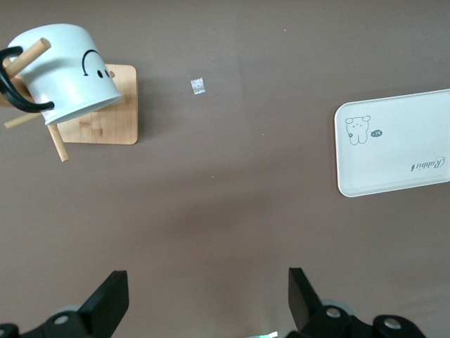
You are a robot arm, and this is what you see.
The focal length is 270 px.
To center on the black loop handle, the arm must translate left.
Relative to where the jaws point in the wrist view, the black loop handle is 132 mm up.
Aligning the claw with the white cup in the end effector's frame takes 159 mm to the left and 152 mm up.
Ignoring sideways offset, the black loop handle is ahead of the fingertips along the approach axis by 106 mm.
